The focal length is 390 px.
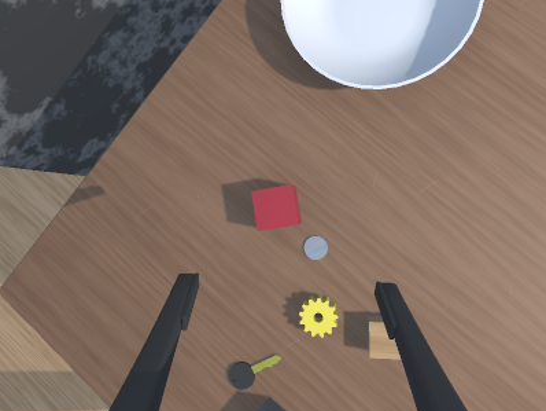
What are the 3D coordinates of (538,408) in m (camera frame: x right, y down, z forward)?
(0.236, 0.181, 0.354)

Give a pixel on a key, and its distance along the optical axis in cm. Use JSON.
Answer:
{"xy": [248, 371], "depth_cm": 39.4}

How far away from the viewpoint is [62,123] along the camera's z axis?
0.75m

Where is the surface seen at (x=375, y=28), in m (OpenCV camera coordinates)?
(0.098, -0.170, 0.373)

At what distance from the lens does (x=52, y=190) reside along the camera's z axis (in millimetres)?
1239

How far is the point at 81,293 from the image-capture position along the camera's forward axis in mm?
428

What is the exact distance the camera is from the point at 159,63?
866 mm

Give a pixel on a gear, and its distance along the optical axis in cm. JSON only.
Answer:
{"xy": [314, 320], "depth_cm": 37.1}

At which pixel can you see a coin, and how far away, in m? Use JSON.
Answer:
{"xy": [316, 248], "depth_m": 0.384}

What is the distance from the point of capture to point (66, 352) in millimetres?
431

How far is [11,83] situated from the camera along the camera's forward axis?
0.60 meters

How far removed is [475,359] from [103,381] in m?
0.37

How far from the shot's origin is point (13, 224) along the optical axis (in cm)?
126.2

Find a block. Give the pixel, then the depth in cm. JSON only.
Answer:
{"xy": [276, 208], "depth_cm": 36.1}

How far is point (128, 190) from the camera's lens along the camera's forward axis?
419mm
